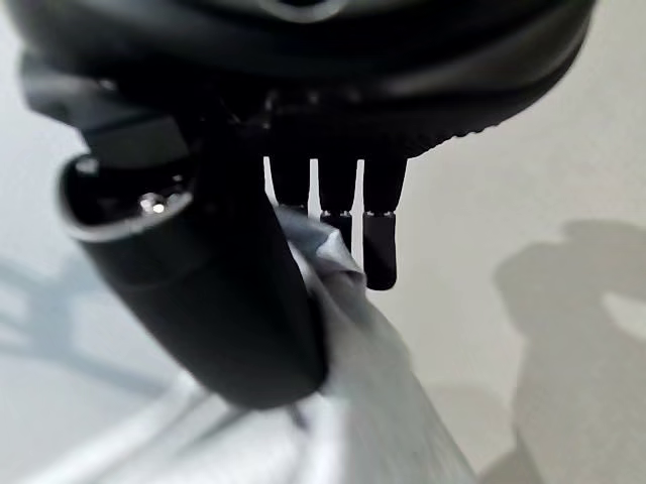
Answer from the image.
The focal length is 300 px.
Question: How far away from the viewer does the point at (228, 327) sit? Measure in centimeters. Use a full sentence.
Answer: Seen from the camera, the point at (228, 327) lies at a depth of 6.3 centimeters.

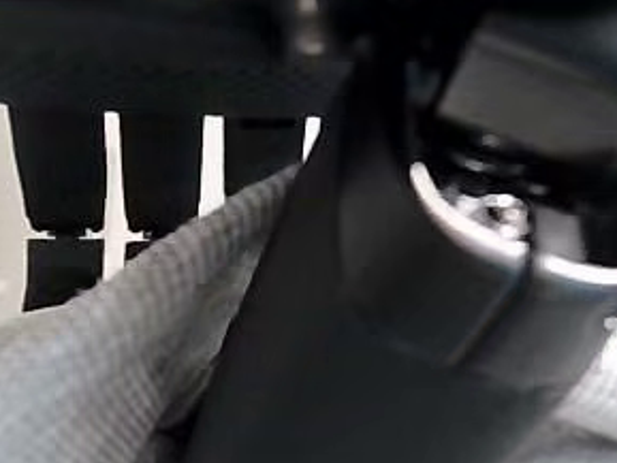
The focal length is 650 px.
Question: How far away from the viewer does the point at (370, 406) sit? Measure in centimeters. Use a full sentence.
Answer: Seen from the camera, the point at (370, 406) lies at a depth of 6.3 centimeters.

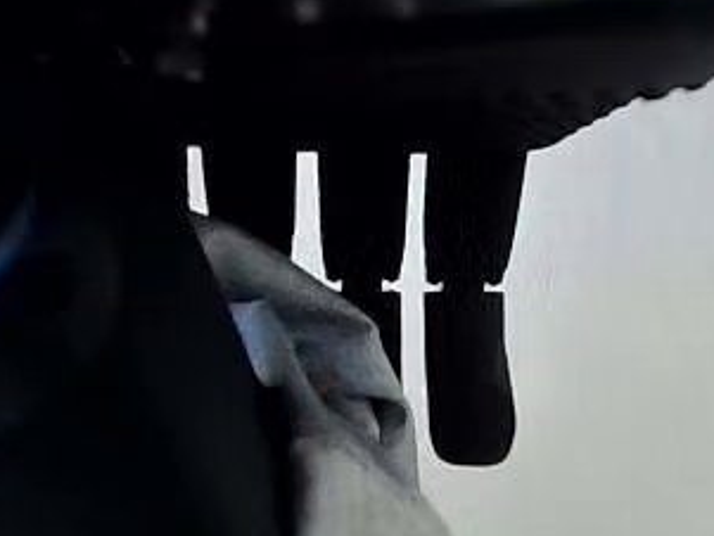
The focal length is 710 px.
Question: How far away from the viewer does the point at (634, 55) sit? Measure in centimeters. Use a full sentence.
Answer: Seen from the camera, the point at (634, 55) lies at a depth of 7.0 centimeters.

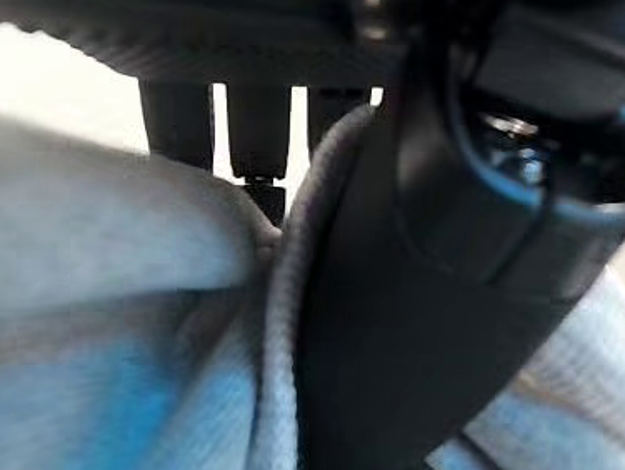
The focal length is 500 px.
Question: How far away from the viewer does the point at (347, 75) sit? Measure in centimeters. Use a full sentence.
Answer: Seen from the camera, the point at (347, 75) lies at a depth of 7.2 centimeters.

